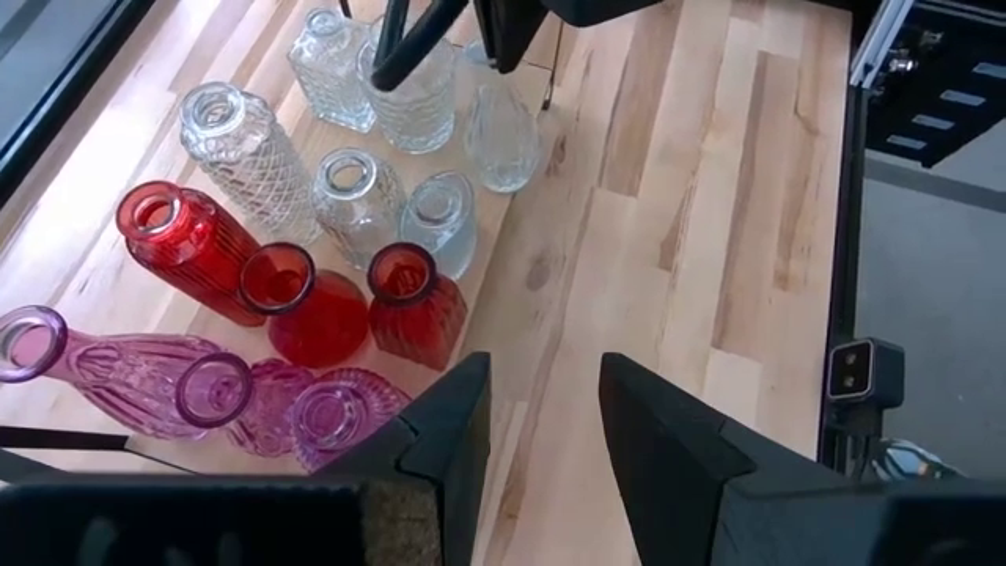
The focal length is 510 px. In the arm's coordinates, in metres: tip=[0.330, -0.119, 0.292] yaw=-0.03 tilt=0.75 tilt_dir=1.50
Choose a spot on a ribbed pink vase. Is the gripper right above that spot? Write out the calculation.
Ribbed pink vase: at (348, 406)
Where the gripper would land: (508, 468)
Gap right in the image ≈ -0.082 m
Gap up in the image ≈ 0.018 m
Image right, in the arm's axes = (cos(yaw), sin(yaw)) = (cos(-0.03), sin(-0.03)) = (1.000, -0.030)
Image up, in the arm's axes = (-sin(yaw), cos(yaw)) = (0.030, 1.000)
Move = gap right × image right + gap up × image up = -0.082 × (1.000, -0.030) + 0.018 × (0.030, 1.000) = (-0.081, 0.020) m
New position = tip + move = (0.330, -0.119) + (-0.081, 0.020) = (0.249, -0.099) m
Distance to move = √((-0.081)² + 0.020²) = 0.083 m
Lined up (within 0.02 m)? 0.083 ≥ 0.02, so no
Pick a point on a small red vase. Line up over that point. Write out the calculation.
Small red vase: at (319, 321)
Where the gripper would land: (508, 468)
Gap right in the image ≈ -0.121 m
Gap up in the image ≈ 0.079 m
Image right, in the arm's axes = (cos(yaw), sin(yaw)) = (cos(-0.03), sin(-0.03)) = (1.000, -0.030)
Image up, in the arm's axes = (-sin(yaw), cos(yaw)) = (0.030, 1.000)
Move = gap right × image right + gap up × image up = -0.121 × (1.000, -0.030) + 0.079 × (0.030, 1.000) = (-0.119, 0.083) m
New position = tip + move = (0.330, -0.119) + (-0.119, 0.083) = (0.211, -0.036) m
Distance to move = √((-0.119)² + 0.083²) = 0.145 m
Lined up before the move (within 0.02 m)? 0.145 ≥ 0.02, so no
